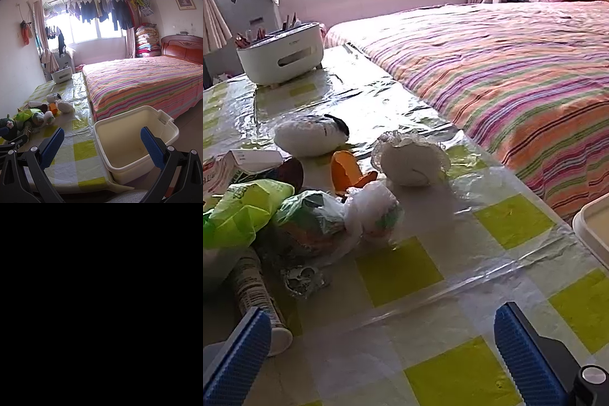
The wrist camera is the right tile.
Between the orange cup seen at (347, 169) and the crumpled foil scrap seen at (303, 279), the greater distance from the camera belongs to the orange cup.
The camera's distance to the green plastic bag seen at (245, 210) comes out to 21.8 centimeters.
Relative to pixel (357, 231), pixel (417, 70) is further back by 43.4 centimeters.
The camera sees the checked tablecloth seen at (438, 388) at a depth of 18.3 centimeters.
